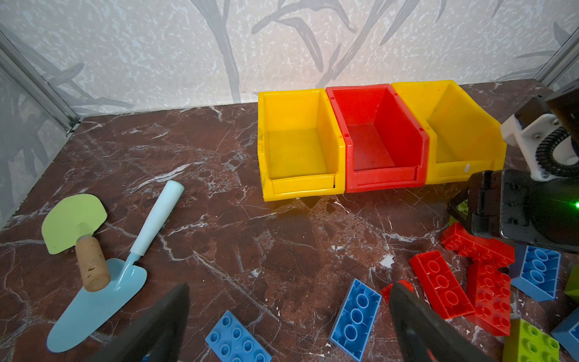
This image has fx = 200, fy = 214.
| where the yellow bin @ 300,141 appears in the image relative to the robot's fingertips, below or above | above |
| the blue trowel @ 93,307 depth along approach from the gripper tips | 7.8 centimetres |
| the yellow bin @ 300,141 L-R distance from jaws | 2.4 centimetres right |
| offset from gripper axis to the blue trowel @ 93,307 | 21.5 centimetres left / 13.0 centimetres down |
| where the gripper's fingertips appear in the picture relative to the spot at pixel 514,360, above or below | above |
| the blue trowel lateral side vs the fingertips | left |
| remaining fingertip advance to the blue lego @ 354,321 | 6.7 centimetres |
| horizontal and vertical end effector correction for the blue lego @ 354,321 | 7.1 centimetres right / 13.6 centimetres down |
